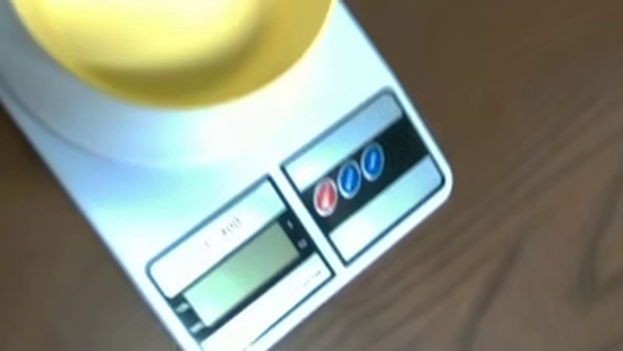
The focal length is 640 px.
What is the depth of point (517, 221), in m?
0.330
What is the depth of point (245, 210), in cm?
27.6
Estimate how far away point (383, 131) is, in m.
0.298
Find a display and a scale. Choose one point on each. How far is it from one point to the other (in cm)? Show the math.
Display: at (249, 269), depth ~ 27.6 cm
Scale: at (245, 198), depth ~ 27.6 cm
Difference across the image ~ 3.1 cm
Depth difference = 27.6 - 27.6 = 0.0 cm
Total distance = sqrt(difference across the image**2 + depth difference**2) = sqrt(3.1**2 + 0.0**2) = 3.1 cm
